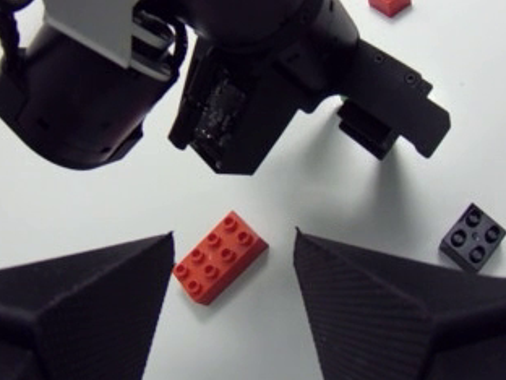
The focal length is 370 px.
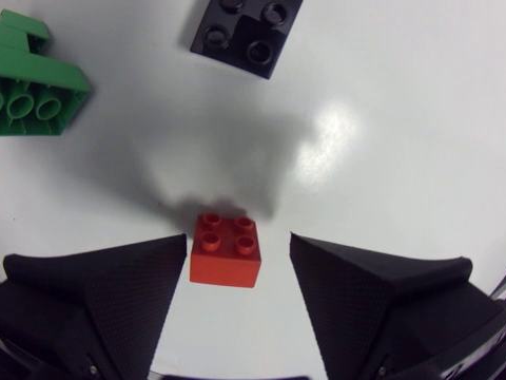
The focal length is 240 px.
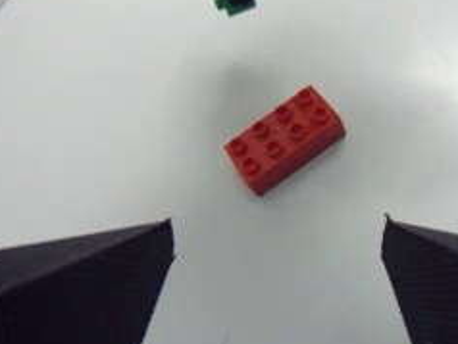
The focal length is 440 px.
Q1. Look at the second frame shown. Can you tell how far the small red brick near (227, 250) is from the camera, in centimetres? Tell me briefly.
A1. The small red brick near (227, 250) sits 10.3 centimeters from the camera.

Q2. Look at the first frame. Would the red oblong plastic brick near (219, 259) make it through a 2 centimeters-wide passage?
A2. No

